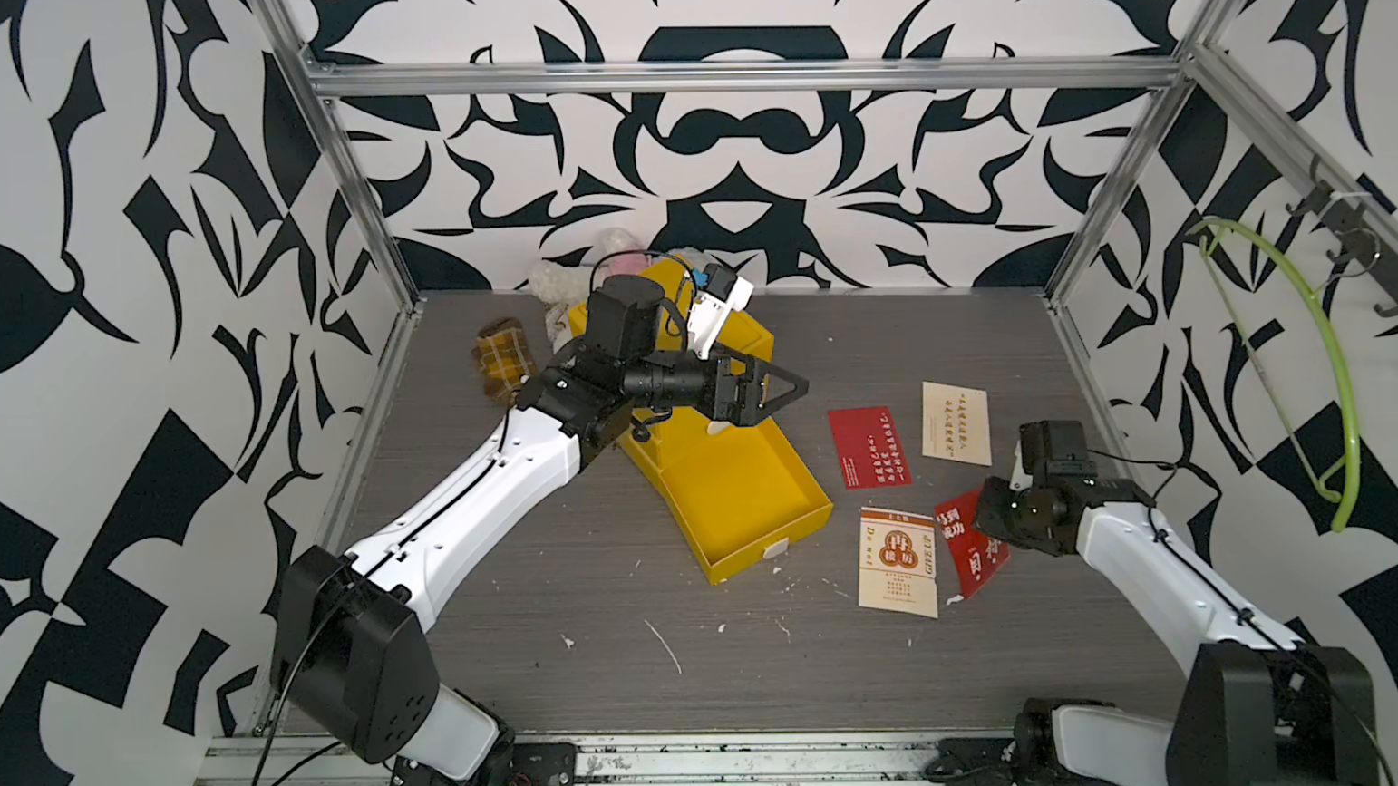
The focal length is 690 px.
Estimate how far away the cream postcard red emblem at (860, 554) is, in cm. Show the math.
Physical size ≈ 14.1 cm
Edge pixels: (857, 605), (863, 503)
Size in pixels = √((863 - 857)² + (605 - 503)²) = 102 px
Depth = focal length · physical size / size in pixels = 690 · 14.1 / 102 = 95.4 cm
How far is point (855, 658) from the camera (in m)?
0.84
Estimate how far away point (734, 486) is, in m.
0.99
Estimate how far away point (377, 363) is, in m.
1.19
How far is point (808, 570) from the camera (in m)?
0.91
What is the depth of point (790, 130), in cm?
103.3
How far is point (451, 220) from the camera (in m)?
1.14
